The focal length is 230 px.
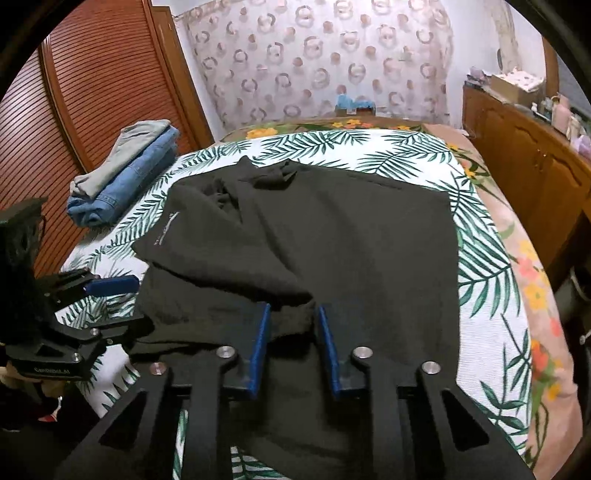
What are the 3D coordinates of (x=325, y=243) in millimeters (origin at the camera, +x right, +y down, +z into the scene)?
(22, -6, 166)

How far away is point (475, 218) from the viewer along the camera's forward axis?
0.534ft

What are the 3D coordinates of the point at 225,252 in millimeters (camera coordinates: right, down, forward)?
(-51, 0, 162)

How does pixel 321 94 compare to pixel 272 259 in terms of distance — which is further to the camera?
pixel 321 94

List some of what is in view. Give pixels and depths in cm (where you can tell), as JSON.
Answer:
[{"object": "leaf-print bedspread", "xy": [491, 295]}, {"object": "black pants", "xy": [332, 236], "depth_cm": 16.9}, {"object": "logo lettering", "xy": [165, 230]}]

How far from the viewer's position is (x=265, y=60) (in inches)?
56.17

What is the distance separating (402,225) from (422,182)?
0.276 ft

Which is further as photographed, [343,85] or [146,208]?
[343,85]

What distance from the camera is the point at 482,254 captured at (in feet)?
0.452

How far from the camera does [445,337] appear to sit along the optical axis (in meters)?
0.103

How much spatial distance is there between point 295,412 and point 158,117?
4.313ft

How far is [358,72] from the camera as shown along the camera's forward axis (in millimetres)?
1374

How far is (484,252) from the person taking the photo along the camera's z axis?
138 mm

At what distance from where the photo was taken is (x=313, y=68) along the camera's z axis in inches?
56.28

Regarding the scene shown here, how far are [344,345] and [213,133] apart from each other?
2.484m

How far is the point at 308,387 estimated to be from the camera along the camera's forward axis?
0.342 ft

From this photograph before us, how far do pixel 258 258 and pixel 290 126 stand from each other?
4.376 ft

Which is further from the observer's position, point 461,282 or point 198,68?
point 198,68
